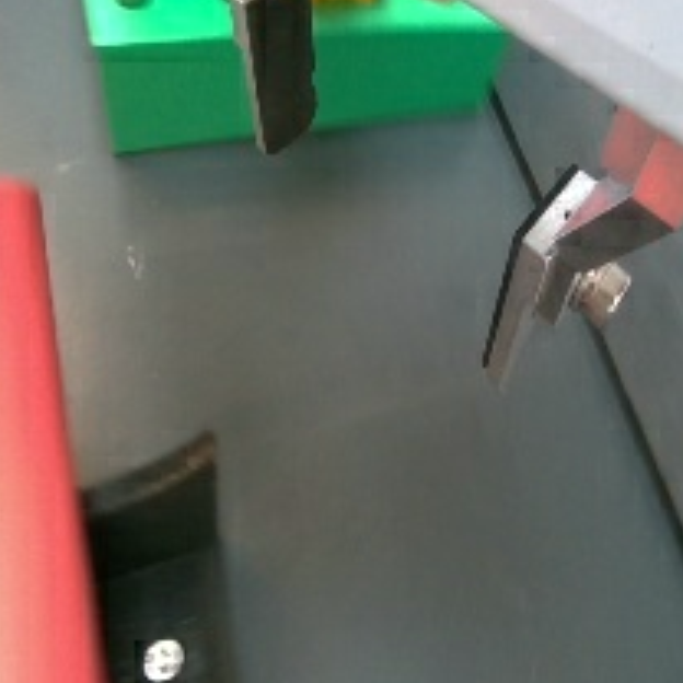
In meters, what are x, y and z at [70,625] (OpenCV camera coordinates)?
(-0.061, 0.048, 0.117)

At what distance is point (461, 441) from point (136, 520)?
145 mm

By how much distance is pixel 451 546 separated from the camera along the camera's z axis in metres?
0.217

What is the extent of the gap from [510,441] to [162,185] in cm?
19.7

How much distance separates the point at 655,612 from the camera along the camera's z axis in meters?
0.223

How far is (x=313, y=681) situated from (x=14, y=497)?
12.0 cm

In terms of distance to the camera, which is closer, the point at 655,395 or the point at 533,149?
the point at 655,395

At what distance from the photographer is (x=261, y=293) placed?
0.811 feet

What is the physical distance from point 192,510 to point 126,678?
0.053 m

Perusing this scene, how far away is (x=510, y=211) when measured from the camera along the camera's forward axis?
0.998 feet

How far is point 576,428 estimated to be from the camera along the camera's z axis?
0.829 feet

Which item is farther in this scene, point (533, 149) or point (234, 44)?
point (533, 149)

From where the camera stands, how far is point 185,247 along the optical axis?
24.9 centimetres

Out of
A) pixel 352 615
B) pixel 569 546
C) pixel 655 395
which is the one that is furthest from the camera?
pixel 655 395

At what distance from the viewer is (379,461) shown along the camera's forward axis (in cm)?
22.6

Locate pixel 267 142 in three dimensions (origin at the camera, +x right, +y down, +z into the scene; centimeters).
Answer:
(-2.3, -4.6, 15.9)

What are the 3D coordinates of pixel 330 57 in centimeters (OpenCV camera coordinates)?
(-0.6, -11.2, 26.7)

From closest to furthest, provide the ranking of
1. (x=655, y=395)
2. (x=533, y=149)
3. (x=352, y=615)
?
1. (x=352, y=615)
2. (x=655, y=395)
3. (x=533, y=149)

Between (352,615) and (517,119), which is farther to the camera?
(517,119)

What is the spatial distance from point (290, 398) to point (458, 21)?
18.7 cm

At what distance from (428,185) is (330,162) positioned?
5.9 cm

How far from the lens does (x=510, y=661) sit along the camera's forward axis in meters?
0.203

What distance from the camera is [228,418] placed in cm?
22.0
